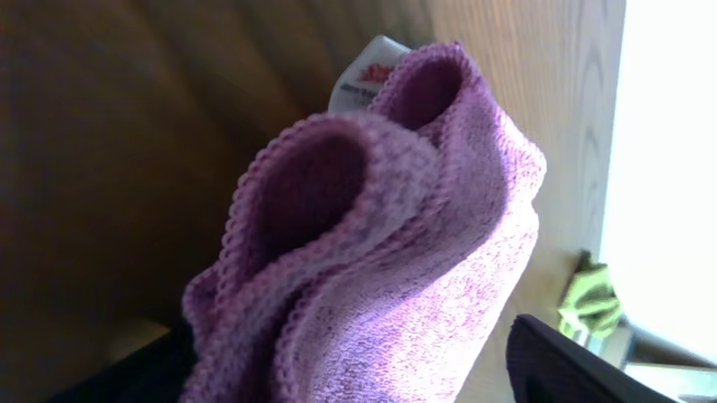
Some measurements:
- what is distance of the surface at column 653, row 339 to the camera
Use m.
- 1.177 metres.
- what is distance of the surface at column 216, row 80 to the camera
Use m.
- 0.078 metres.
- what is distance of the surface at column 426, row 253 to the camera
Use m.
- 0.089 metres.
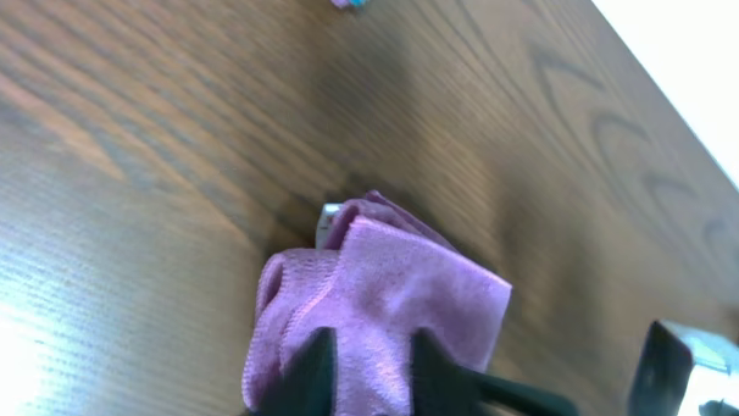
- what is distance of the surface at column 515, row 71 to the camera
Use m.
- 0.323 metres.
- what is distance of the surface at column 526, row 162 to the camera
Use m.
- 0.327 metres.
- what is distance of the surface at column 29, row 144 to the camera
Use m.
- 0.178 metres.
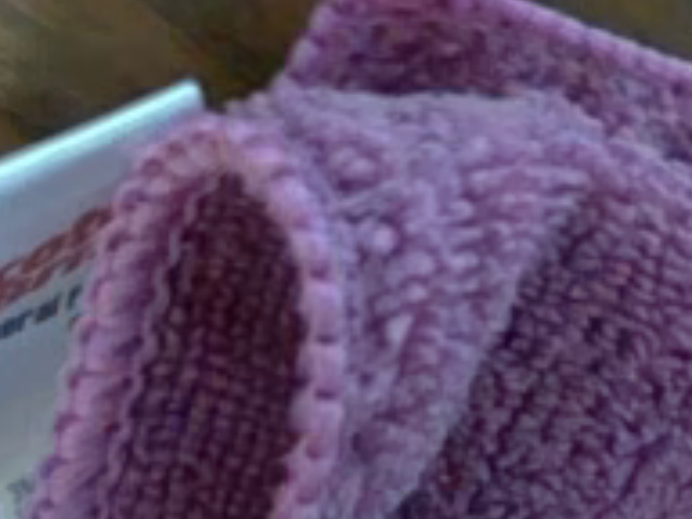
- what is distance of the surface at column 145, row 66 to the camera
Use m.
- 0.087 metres.
- what is distance of the surface at column 607, row 484 to the camera
Use m.
- 0.104 metres.
- what is distance of the surface at column 682, row 156 to the camera
Use m.
- 0.105 metres.
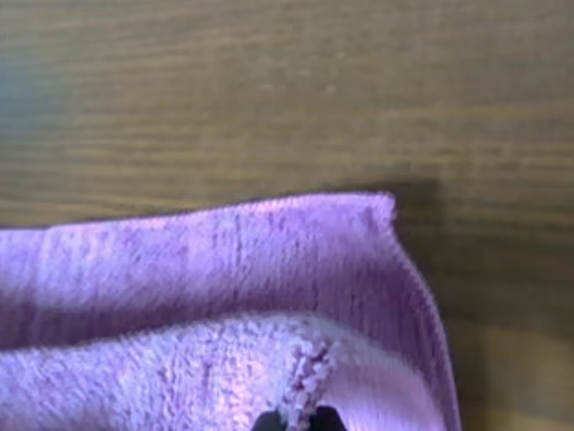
- what is distance of the surface at column 536, row 256 to the camera
Use m.
- 0.191 metres.
- what is distance of the surface at column 484, row 94 to the camera
Use m.
- 0.215 metres.
- what is distance of the surface at column 357, row 43 to the camera
Use m.
- 0.239 metres.
